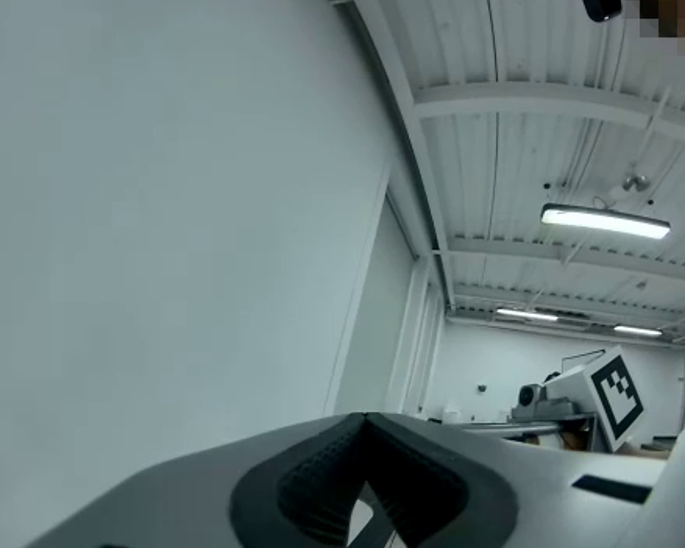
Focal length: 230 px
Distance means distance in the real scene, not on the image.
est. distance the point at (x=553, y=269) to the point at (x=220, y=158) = 3.90 meters.
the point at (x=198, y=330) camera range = 0.55 meters.
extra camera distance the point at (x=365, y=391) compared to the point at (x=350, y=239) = 0.72 meters.
